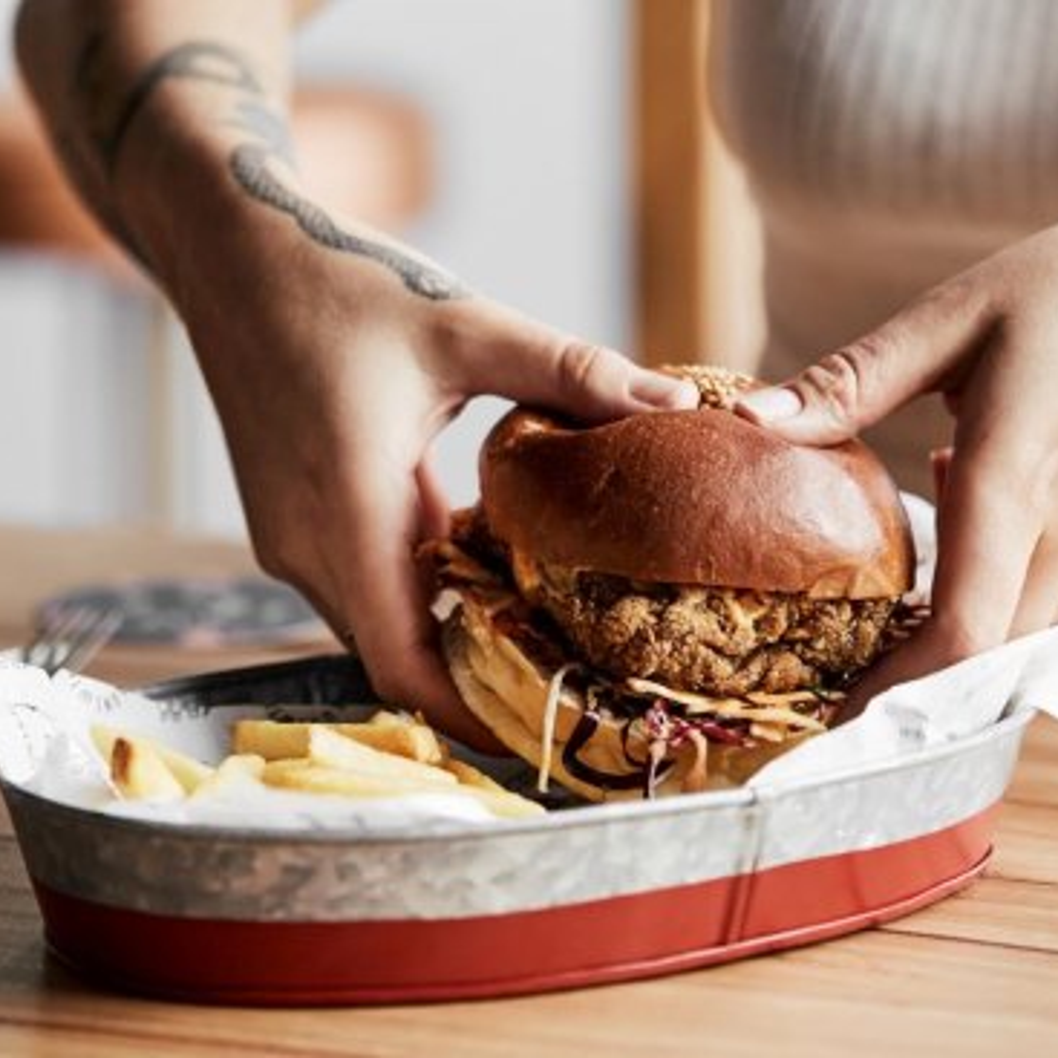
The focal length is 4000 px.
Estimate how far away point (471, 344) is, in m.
1.12
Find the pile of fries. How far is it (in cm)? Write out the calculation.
Position in the image: (307, 765)
Edges: (105, 759), (543, 811)
Apparent size = sqrt((543 - 105)^2 + (811 - 759)^2) = 441 px
Physical size ≈ 11.0 cm
Depth = focal length * physical size / apparent size = 4000 * 11.0 / 441 = 99.8 cm
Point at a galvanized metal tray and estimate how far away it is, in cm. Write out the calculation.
Position in the image: (497, 874)
Edges: (38, 900), (990, 848)
Apparent size = sqrt((990 - 38)^2 + (900 - 848)^2) = 953 px
Physical size ≈ 22.8 cm
Depth = focal length * physical size / apparent size = 4000 * 22.8 / 953 = 95.7 cm
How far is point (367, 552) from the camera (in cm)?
111.9
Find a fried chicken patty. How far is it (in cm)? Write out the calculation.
Position in the image: (710, 632)
Edges: (520, 589), (877, 650)
Apparent size = sqrt((877 - 520)^2 + (650 - 589)^2) = 362 px
Physical size ≈ 9.5 cm
Depth = focal length * physical size / apparent size = 4000 * 9.5 / 362 = 105.0 cm
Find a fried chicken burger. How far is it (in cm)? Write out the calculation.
Position in the image: (667, 589)
Edges: (448, 635), (909, 549)
Apparent size = sqrt((909 - 448)^2 + (635 - 549)^2) = 469 px
Physical size ≈ 12.2 cm
Depth = focal length * physical size / apparent size = 4000 * 12.2 / 469 = 104.1 cm
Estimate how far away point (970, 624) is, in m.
1.06
